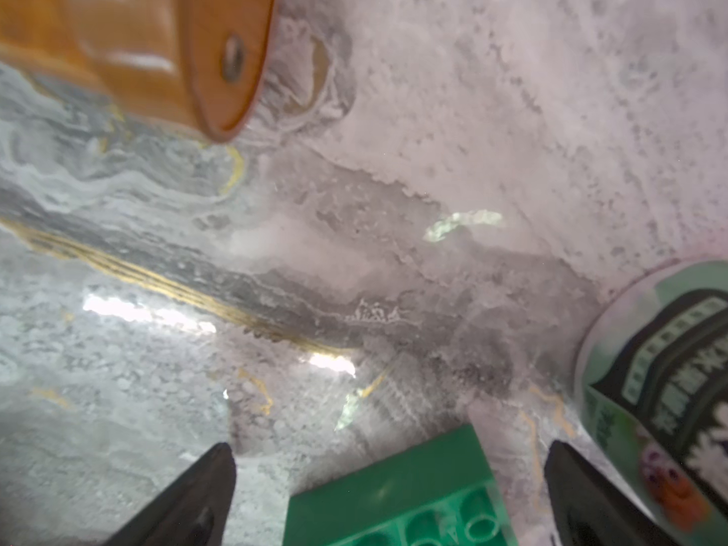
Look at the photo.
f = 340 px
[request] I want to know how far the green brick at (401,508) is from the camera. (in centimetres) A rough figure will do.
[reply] 9
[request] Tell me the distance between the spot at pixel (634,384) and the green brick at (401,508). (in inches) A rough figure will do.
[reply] 3
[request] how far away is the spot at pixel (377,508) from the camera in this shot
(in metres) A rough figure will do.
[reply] 0.10
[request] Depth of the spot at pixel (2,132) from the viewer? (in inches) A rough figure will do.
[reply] 3
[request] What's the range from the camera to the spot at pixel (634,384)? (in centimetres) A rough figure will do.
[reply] 8
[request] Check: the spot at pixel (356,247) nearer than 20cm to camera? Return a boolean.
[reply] true
